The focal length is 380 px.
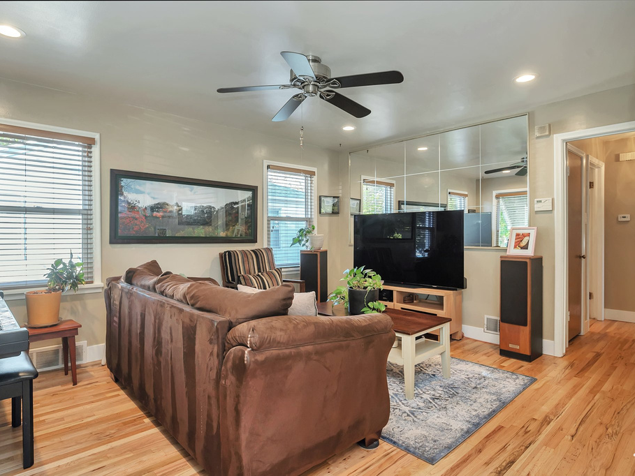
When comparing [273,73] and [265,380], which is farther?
[273,73]

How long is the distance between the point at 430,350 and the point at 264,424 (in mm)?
1733

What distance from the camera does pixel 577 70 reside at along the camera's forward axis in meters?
2.96

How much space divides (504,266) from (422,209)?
1.28 metres

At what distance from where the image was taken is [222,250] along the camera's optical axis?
439cm

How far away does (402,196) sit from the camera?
192 inches

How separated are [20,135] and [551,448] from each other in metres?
4.34

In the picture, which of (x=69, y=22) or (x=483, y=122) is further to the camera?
(x=483, y=122)

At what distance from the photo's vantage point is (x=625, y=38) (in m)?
2.49

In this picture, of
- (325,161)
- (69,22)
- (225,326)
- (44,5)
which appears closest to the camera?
(44,5)

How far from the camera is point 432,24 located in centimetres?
227

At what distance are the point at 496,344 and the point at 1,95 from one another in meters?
5.09

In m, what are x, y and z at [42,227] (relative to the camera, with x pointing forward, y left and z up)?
(3.19, 2.37, 0.09)

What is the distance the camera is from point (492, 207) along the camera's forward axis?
13.3 feet

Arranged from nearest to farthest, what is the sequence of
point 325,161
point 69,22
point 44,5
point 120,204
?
point 44,5, point 69,22, point 120,204, point 325,161

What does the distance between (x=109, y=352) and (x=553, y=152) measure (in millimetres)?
4306

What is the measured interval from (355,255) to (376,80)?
2.99m

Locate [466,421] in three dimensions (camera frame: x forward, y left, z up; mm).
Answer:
(2372, -923, -1135)

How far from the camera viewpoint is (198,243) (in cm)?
417

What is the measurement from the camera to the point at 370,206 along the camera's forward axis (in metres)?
5.31

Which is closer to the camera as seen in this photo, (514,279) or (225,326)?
(225,326)

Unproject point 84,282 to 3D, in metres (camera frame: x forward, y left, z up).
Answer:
(3.16, 1.98, -0.38)

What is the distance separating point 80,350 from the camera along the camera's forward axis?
3.35m
